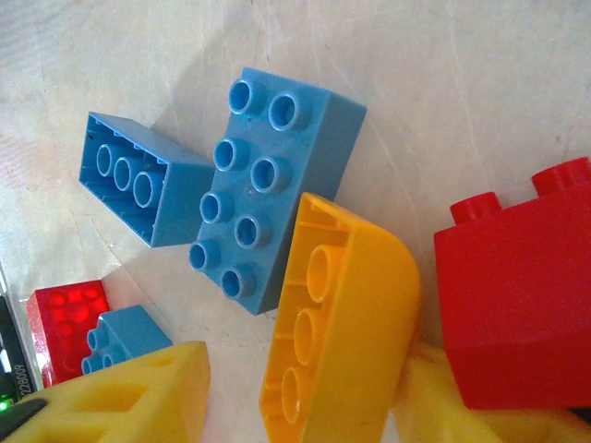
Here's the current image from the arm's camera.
### If a detector's box for the red brick located at 517,305 landed squarely on the yellow-orange brick located at 342,333, is the box displaced to the left or right of where it belongs?
[A] right
[B] left
B

### If the picture were reflected across its vertical centre line, is the yellow-orange brick located at 342,333 then to the right or left of the red brick located at 517,305?
[A] right
[B] left
A

